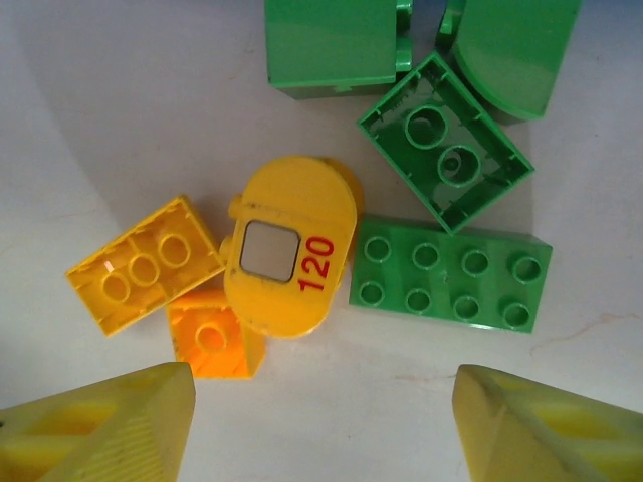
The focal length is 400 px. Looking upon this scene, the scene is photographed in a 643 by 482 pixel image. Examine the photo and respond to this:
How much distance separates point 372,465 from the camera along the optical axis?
0.581 ft

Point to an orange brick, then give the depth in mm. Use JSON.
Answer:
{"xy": [211, 336], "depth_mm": 155}

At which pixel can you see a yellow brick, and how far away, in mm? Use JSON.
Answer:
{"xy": [147, 263], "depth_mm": 152}

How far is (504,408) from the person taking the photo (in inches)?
2.80

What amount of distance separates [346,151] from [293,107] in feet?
0.085

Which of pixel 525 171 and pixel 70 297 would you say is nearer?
pixel 525 171

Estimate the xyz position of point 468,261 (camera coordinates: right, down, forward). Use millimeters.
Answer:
(49, 7, 130)

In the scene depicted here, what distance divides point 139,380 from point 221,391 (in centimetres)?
11.1

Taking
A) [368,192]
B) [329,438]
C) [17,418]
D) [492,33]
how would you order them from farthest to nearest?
[329,438]
[368,192]
[492,33]
[17,418]

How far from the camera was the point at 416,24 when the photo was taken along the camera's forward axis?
13.5 cm

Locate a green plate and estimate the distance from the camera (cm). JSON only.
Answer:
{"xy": [453, 273], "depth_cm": 13.2}

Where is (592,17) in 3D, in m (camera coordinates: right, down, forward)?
(0.088, -0.072, 0.127)

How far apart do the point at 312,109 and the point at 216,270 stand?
0.229ft

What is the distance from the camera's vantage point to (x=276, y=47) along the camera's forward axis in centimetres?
11.7

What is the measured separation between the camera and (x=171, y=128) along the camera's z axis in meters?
0.161

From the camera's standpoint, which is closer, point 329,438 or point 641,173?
point 641,173

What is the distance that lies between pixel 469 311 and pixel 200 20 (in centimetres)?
14.6

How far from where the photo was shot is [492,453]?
2.96 inches

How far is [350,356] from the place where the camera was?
16.8cm

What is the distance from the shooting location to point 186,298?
15.2 centimetres
